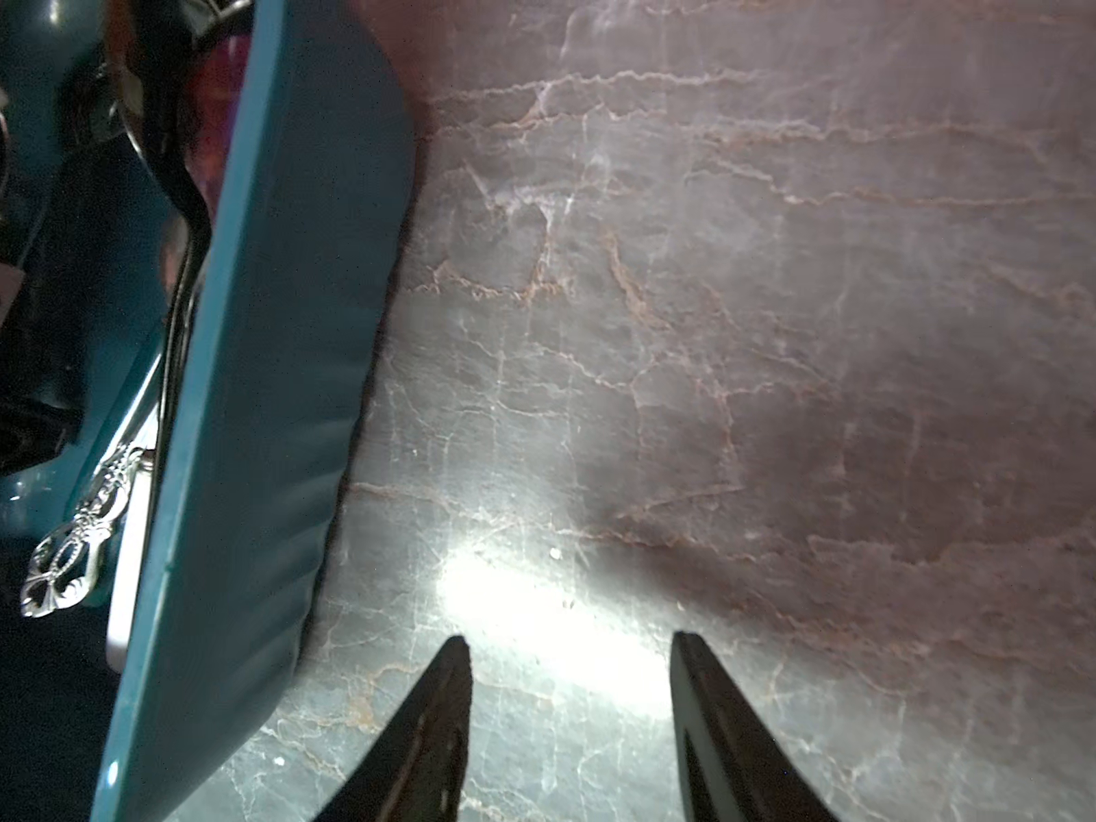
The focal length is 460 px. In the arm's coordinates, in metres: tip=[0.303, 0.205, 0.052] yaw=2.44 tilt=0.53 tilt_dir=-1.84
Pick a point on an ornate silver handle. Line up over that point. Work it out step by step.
Ornate silver handle: at (73, 549)
Where the gripper would land: (606, 589)
Offset right in the image ≈ -0.192 m
Offset up in the image ≈ 0.000 m
Image right, in the arm's axes = (cos(yaw), sin(yaw)) = (cos(2.44), sin(2.44)) = (-0.764, 0.645)
Image up, in the arm's axes = (-sin(yaw), cos(yaw)) = (-0.645, -0.764)
Move = offset right · image right + offset up · image up = -0.192 · (-0.764, 0.645) + 0.000 · (-0.645, -0.764) = (0.147, -0.124) m
Goal = tip + move = (0.303, 0.205) + (0.147, -0.124) = (0.450, 0.081) m
Distance to move = √(0.147² + (-0.124)²) = 0.192 m
Lined up to begin with (within 0.02 m)? 0.192 ≥ 0.02, so no
